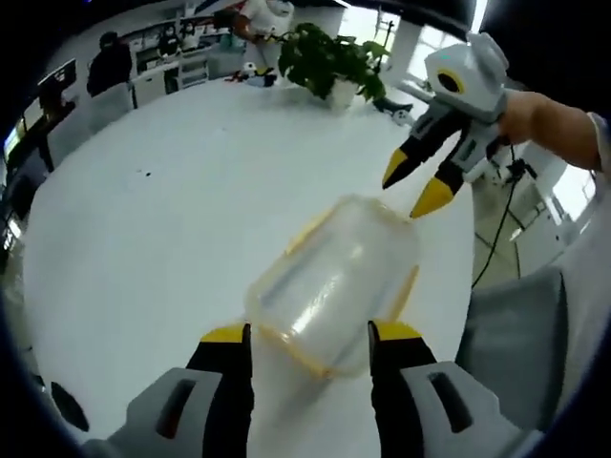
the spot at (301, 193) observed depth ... 12.3 inches
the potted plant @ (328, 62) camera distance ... 16.2 inches
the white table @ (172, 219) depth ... 9.5 inches
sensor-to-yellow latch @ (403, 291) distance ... 9.3 inches
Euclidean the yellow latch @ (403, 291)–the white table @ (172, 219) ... 13.1 inches
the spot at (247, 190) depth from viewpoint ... 11.7 inches
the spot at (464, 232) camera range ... 13.4 inches
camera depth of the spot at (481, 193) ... 87.3 inches
